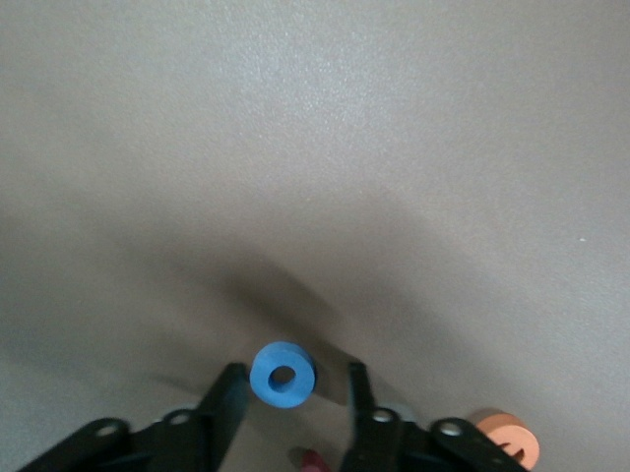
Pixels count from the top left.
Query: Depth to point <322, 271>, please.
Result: It's roughly 14.5 centimeters from the lens.
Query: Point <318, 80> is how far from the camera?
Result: That's 13.2 centimeters.
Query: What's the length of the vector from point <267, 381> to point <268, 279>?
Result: roughly 3.9 centimeters
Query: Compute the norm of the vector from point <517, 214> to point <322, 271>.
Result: About 7.6 centimeters apart.
